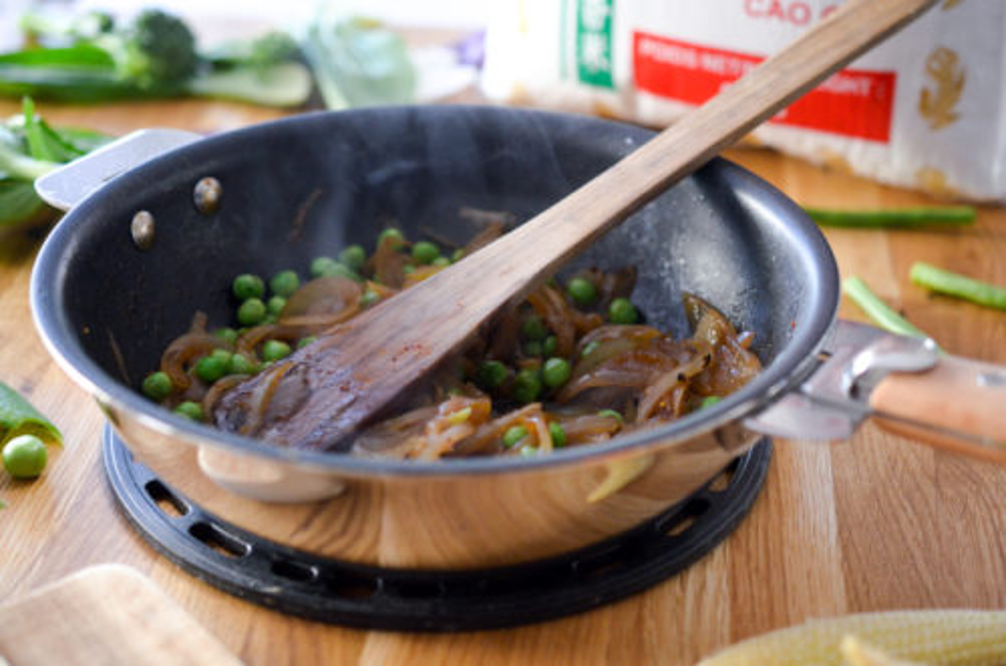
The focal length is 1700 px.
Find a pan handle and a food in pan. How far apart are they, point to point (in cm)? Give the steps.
Pan handle: at (107, 165), depth ≈ 62.4 cm
Food in pan: at (493, 381), depth ≈ 61.2 cm
Offset across the image ≈ 16.2 cm
Depth offset = 62.4 - 61.2 = 1.2 cm
Straight-line distance = sqrt(offset across the image^2 + depth offset^2) = sqrt(16.2^2 + 1.2^2) = 16.2 cm
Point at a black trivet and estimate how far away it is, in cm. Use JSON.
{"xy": [429, 590], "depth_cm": 52.8}
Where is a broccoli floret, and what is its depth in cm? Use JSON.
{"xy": [153, 51], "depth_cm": 84.1}
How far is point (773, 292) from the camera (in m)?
0.586
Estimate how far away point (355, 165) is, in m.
0.663
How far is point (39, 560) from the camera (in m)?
0.550
